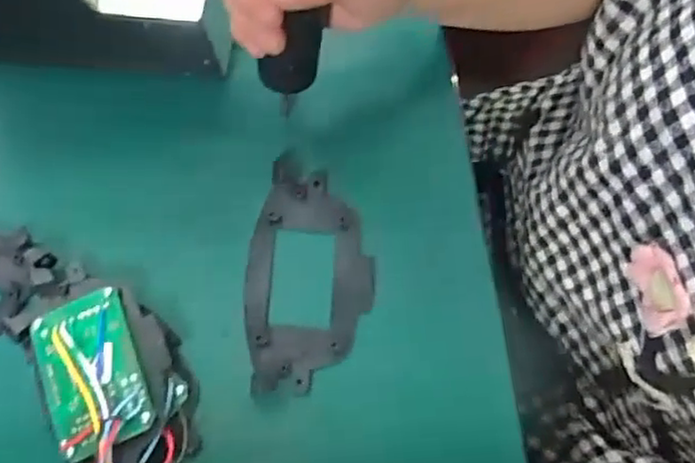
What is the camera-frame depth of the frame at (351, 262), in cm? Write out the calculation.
Opposite edges: (290, 152), (290, 384)
Real size across the line of sight ≈ 13.0 cm
Size in the image = 384 - 152 = 232 px
Focal length ≈ 650 px
Distance from the camera = focal length * real size / size in the image = 650 * 13.0 / 232 = 36.4 cm
